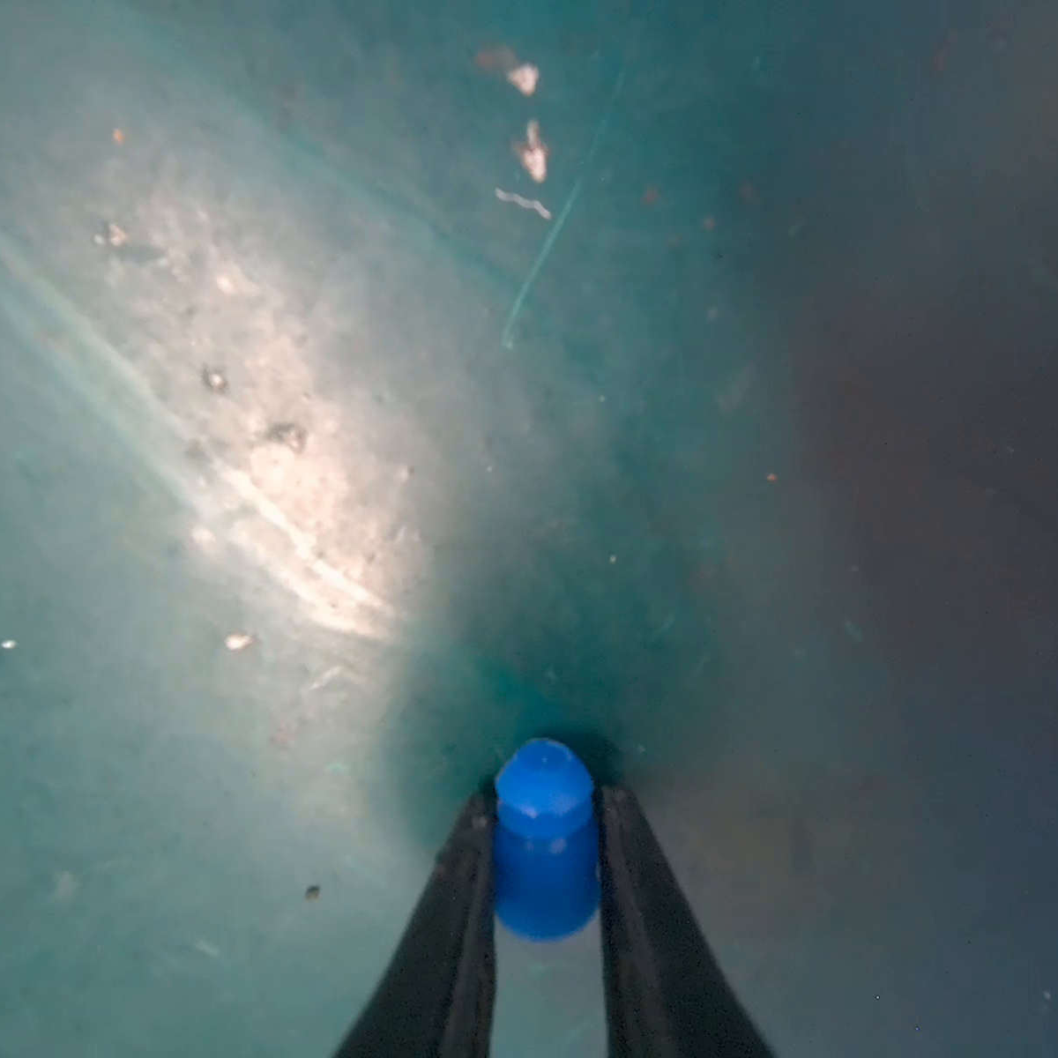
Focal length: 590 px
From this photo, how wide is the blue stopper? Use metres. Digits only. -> 0.015
